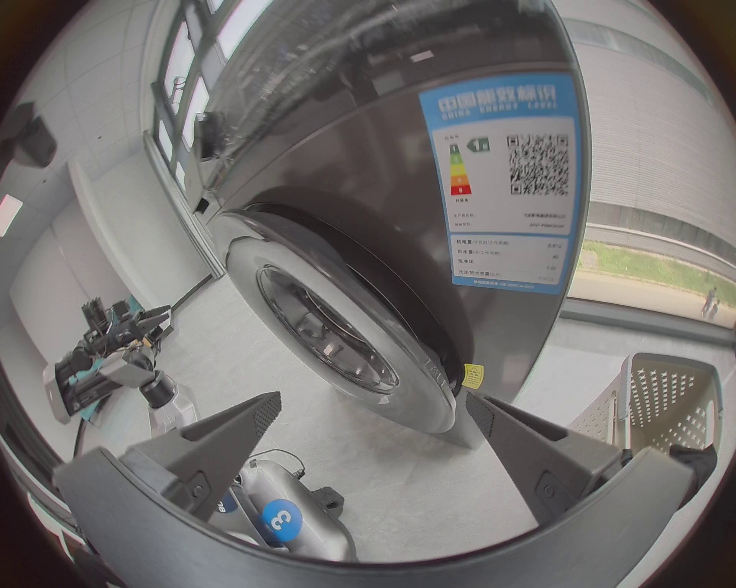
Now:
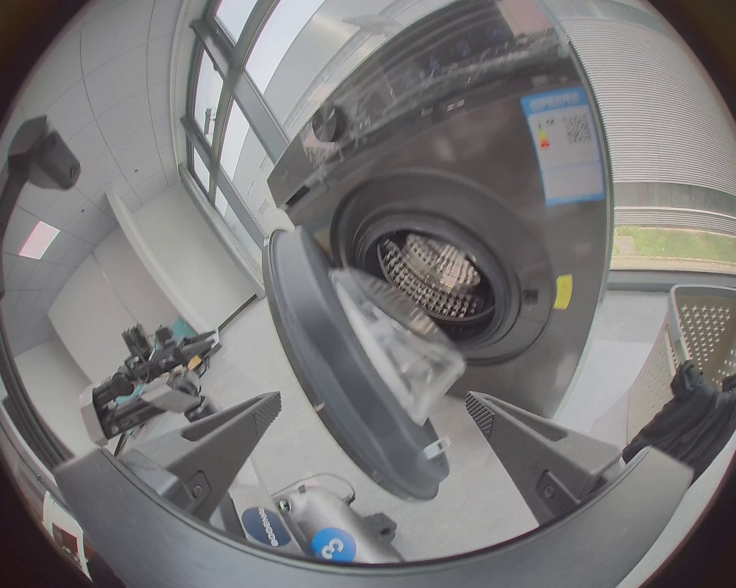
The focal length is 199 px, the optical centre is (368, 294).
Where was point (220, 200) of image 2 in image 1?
[180, 172]
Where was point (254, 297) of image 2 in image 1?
[209, 277]
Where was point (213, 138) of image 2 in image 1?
[179, 107]
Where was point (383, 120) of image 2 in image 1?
[239, 139]
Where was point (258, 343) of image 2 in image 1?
[207, 330]
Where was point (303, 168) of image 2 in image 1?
[198, 180]
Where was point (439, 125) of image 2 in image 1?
[296, 147]
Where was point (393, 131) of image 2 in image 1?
[251, 154]
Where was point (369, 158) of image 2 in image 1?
[241, 184]
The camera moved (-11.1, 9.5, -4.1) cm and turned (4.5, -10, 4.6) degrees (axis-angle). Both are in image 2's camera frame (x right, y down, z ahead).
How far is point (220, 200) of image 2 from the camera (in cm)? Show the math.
Same point in image 1: (180, 172)
Lens distortion: too large to triangulate
Estimated depth ≈ 246.9 cm
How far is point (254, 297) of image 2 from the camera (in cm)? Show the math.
Same point in image 1: (209, 277)
Lens distortion: too large to triangulate
Estimated depth ≈ 345.2 cm
